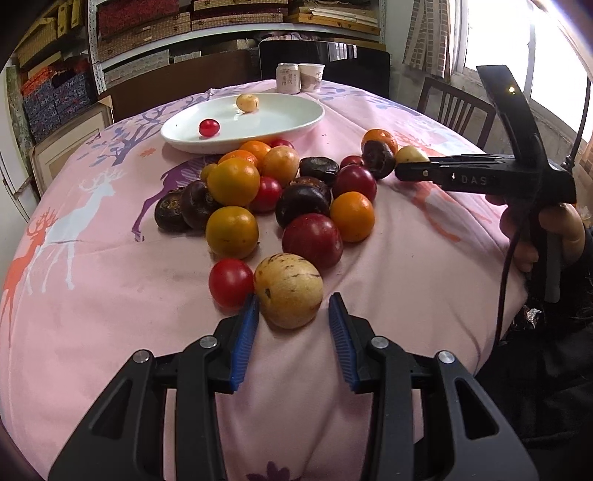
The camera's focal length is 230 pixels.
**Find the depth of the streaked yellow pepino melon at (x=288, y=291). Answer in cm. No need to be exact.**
It's 11 centimetres away.

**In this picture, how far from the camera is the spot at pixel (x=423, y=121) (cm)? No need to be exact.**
39 centimetres or so.

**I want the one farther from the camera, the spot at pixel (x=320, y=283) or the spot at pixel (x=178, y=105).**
My answer is the spot at pixel (x=178, y=105).

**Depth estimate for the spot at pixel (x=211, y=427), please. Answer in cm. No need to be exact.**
I'd say 4 centimetres.

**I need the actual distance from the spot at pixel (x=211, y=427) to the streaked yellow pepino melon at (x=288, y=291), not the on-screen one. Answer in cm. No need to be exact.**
My estimate is 7 centimetres.

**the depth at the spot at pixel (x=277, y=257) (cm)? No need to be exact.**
The camera is 12 centimetres from the spot at pixel (x=277, y=257).

